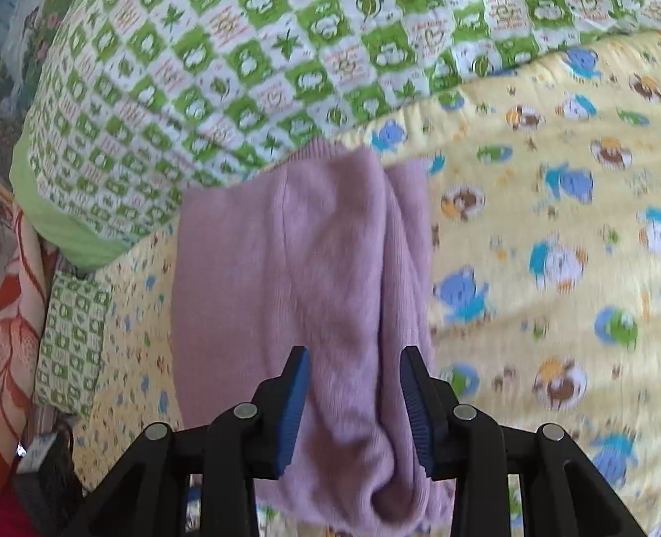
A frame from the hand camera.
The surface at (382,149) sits 10.4 in from the camera.
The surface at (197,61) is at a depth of 8.9 in.
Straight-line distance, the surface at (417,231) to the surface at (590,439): 6.7 in.
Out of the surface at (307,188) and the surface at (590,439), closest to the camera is the surface at (590,439).
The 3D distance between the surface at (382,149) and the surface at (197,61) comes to 8.1 in.
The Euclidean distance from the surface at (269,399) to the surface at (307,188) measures 6.7 in.
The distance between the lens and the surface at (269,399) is 3.4 in.
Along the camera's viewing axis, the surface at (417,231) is 7.5 in out.
